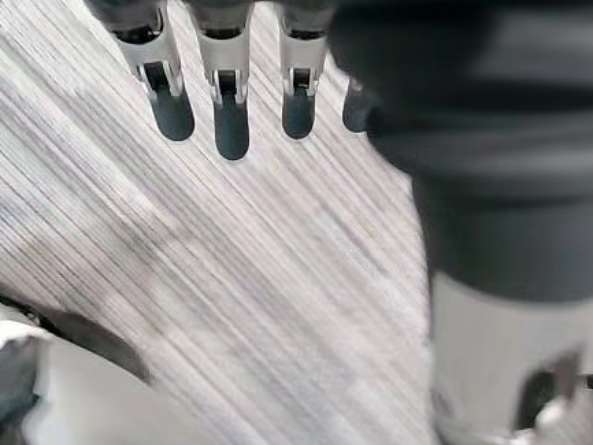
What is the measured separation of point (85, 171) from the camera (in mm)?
395

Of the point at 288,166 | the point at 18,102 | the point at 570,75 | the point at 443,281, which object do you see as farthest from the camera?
the point at 288,166

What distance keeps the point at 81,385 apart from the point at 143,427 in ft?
0.119

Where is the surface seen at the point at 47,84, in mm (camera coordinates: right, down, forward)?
(-245, -136, 386)

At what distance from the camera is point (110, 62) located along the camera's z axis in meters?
0.411

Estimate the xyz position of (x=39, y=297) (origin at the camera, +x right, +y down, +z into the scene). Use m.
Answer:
(-0.239, 0.070, 0.371)

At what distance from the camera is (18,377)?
0.199 metres

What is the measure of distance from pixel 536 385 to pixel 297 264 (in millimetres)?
405

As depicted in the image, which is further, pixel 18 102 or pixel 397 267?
pixel 397 267

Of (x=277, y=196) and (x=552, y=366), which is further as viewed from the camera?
(x=277, y=196)

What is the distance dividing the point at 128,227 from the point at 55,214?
0.222 ft

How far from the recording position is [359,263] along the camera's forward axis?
503mm

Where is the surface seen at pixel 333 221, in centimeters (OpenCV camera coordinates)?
(4.4, -0.2, 49.6)

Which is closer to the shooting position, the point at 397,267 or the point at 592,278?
the point at 592,278

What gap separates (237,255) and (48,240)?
0.186 meters

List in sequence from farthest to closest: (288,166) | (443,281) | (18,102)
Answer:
(288,166) > (18,102) > (443,281)

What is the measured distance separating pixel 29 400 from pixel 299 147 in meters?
0.372

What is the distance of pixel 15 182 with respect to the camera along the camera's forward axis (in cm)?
37.2

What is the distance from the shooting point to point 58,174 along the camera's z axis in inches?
15.18

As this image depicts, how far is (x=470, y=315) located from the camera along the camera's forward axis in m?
0.065

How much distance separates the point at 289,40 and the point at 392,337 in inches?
17.70

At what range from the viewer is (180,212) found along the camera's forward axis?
16.86 inches

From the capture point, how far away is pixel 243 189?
457 millimetres
